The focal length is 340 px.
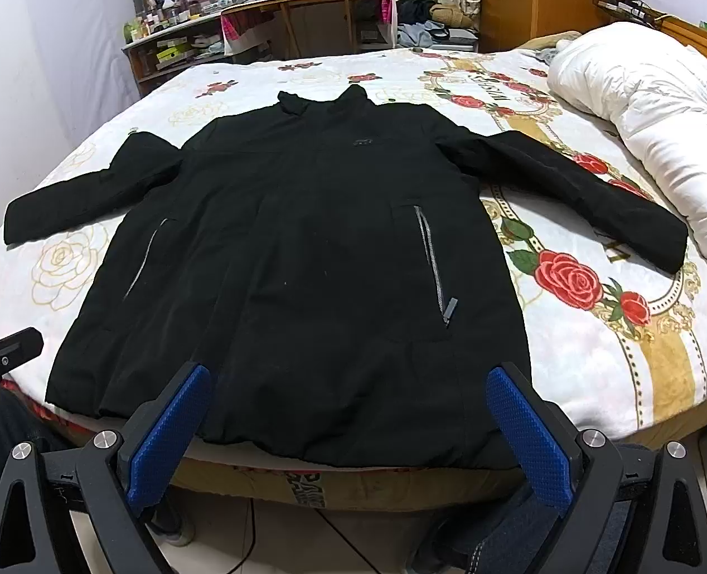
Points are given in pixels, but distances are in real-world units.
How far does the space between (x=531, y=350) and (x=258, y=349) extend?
0.820 ft

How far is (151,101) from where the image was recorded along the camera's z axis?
885mm

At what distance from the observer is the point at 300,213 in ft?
1.261

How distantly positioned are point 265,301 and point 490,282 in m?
0.216

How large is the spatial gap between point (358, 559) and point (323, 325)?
502mm

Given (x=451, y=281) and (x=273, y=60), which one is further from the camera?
(x=273, y=60)

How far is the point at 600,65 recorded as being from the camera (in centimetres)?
53.7

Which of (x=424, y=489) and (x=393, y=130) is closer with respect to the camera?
(x=424, y=489)

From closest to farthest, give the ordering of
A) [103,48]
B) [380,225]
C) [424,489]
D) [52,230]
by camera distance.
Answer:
1. [424,489]
2. [380,225]
3. [52,230]
4. [103,48]

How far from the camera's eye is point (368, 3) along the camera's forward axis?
1463 mm

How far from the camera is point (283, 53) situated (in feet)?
5.504

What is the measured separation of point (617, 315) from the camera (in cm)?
31.2

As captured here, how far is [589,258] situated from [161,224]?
581 mm

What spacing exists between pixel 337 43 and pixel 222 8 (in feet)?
2.588

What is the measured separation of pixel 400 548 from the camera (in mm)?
487

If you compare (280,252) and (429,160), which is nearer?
(280,252)

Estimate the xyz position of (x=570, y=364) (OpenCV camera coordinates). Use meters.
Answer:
(0.210, 0.077, 0.279)

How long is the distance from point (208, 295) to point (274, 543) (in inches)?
20.45

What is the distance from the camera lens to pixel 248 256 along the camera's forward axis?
0.330 metres

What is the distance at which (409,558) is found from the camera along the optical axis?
18.45 inches

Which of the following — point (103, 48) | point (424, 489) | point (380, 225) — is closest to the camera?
point (424, 489)

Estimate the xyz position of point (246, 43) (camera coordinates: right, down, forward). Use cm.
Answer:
(-56.6, -128.7, 141.5)

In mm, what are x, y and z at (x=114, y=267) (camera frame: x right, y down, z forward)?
(-320, -22, 379)
